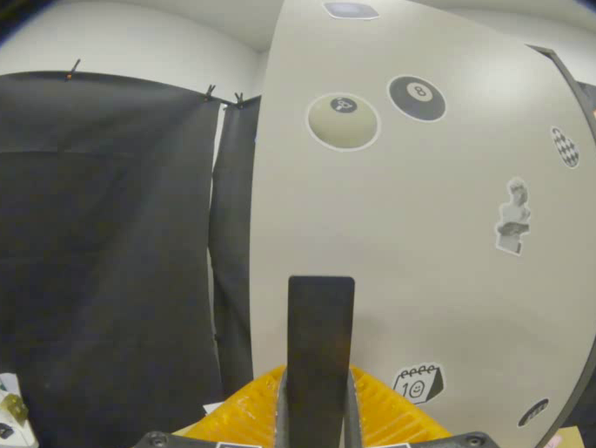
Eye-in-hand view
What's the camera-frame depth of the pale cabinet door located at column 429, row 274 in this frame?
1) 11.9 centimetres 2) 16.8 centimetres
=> 2
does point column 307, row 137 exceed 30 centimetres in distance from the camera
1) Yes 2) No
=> 2
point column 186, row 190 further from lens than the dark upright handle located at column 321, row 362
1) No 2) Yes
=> 2
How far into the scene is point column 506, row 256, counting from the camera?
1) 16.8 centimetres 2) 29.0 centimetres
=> 1
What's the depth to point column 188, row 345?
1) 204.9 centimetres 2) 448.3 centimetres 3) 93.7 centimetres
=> 3
